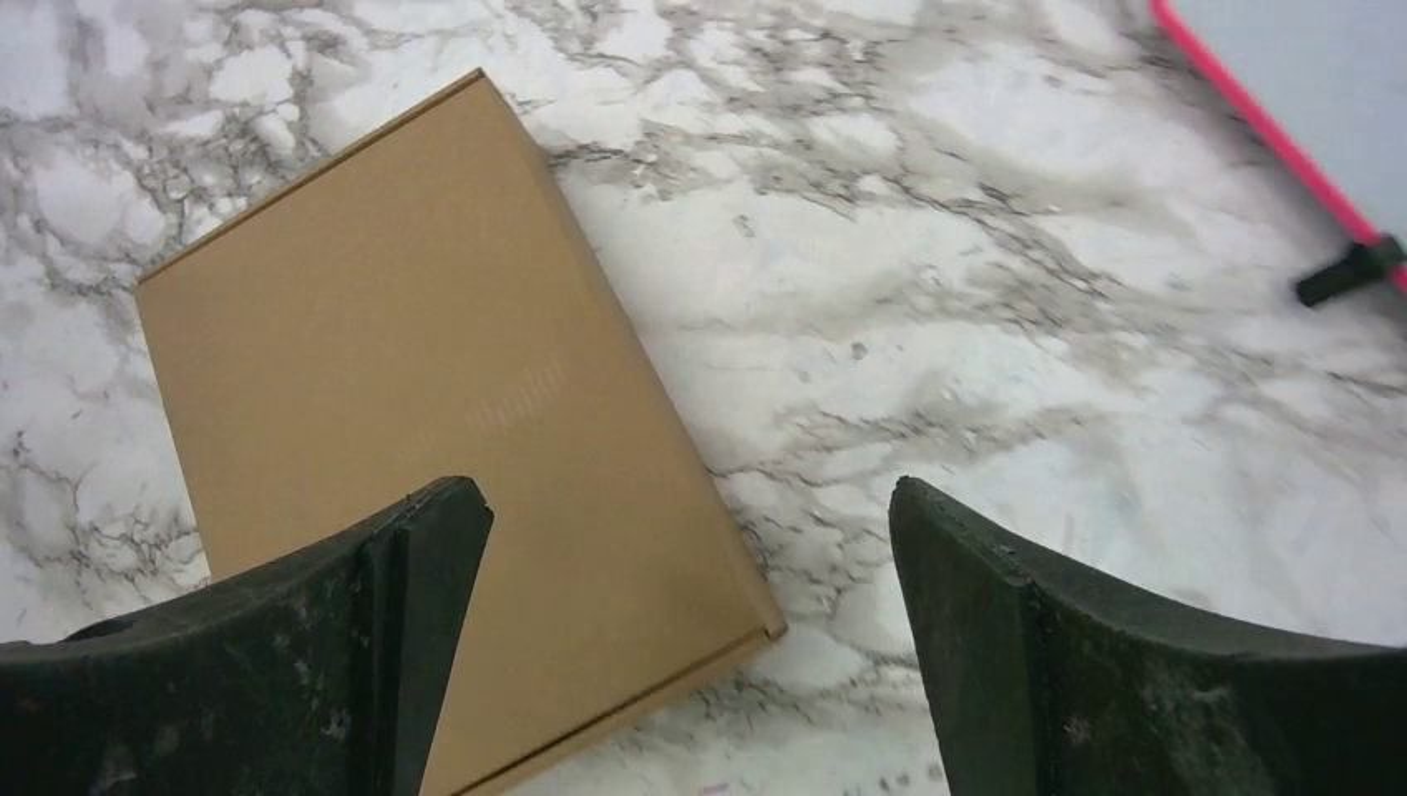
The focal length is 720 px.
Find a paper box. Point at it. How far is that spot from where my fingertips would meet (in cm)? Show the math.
Where the fingertips would meet: pixel (682, 493), depth ≈ 14.9 cm
Paper box: pixel (415, 382), depth ≈ 27.5 cm
Ahead = object depth − fingertip depth = 27.5 − 14.9 = 12.6 cm
Right of the fingertips ≈ -10.6 cm
Down from the fingertips ≈ -2.6 cm
Distance = √(ahead² + right² + down²) = √(12.6² + (-10.6)² + (-2.6)²) = 16.7 cm
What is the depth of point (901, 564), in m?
0.14
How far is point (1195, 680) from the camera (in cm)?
5.5
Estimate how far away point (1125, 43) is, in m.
0.32
